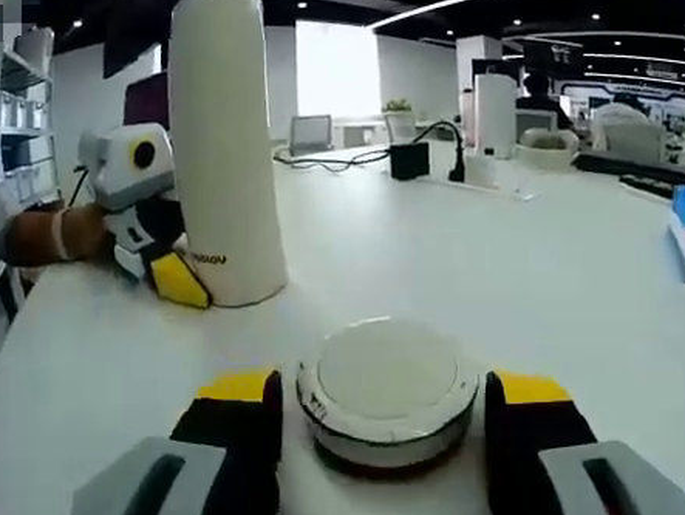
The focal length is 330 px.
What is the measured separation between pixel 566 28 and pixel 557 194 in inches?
213.64

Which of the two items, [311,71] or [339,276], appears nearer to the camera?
[339,276]

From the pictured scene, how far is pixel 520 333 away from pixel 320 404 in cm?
11.4

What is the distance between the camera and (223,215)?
0.18 metres

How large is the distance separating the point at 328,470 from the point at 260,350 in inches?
3.16

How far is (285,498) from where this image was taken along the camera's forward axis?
0.281 ft

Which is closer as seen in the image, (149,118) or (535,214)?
(535,214)

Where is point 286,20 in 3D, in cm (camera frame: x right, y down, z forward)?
(-99.1, -364.7, 408.5)

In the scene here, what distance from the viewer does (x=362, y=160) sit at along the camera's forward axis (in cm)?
78.6

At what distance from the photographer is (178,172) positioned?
17.6 centimetres

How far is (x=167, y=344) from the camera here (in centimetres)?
16.8

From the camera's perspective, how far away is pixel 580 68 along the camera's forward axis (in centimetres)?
193.0

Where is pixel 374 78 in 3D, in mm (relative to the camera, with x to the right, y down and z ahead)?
(499, -3051, 4957)

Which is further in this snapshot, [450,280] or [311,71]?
[311,71]

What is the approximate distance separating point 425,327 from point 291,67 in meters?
5.25

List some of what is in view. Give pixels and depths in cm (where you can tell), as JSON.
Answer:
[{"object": "big white table", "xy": [594, 316], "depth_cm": 14.6}, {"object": "tall white water cup", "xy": [226, 146]}, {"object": "round white cup lid", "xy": [385, 393], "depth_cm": 9.3}]

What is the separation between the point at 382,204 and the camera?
0.40m

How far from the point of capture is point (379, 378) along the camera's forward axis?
9.9cm
